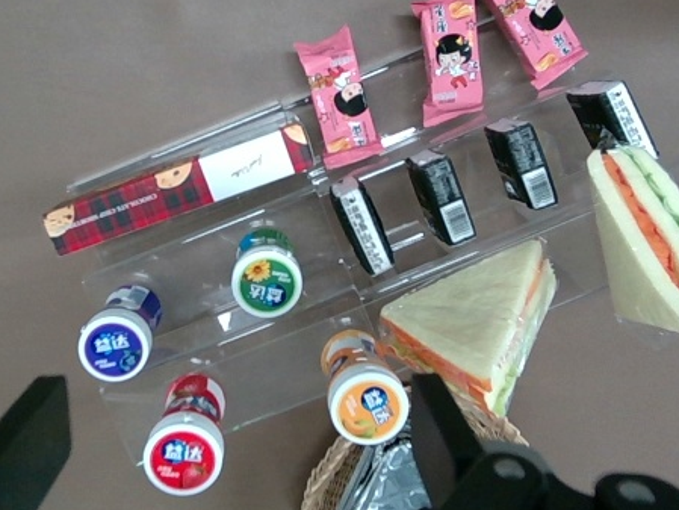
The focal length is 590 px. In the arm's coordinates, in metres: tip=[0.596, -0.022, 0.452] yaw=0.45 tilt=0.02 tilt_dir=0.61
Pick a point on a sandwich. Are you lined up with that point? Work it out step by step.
Sandwich: at (670, 280)
Going straight down, the gripper lands at: (267, 175)
Offset right in the picture ≈ 0.280 m
Offset up in the picture ≈ -0.054 m
Picture right, in the arm's axes = (cos(yaw), sin(yaw)) = (cos(0.45), sin(0.45)) = (0.900, 0.435)
Picture up, in the arm's axes = (-sin(yaw), cos(yaw)) = (-0.435, 0.900)
Move = offset right · picture right + offset up · picture up = 0.280 · (0.900, 0.435) + (-0.054) · (-0.435, 0.900) = (0.275, 0.073) m
Target = tip + move = (0.596, -0.022) + (0.275, 0.073) = (0.871, 0.051) m
Distance to move = √(0.275² + 0.073²) = 0.285 m
Lined up (within 0.02 m)? 0.285 ≥ 0.02, so no
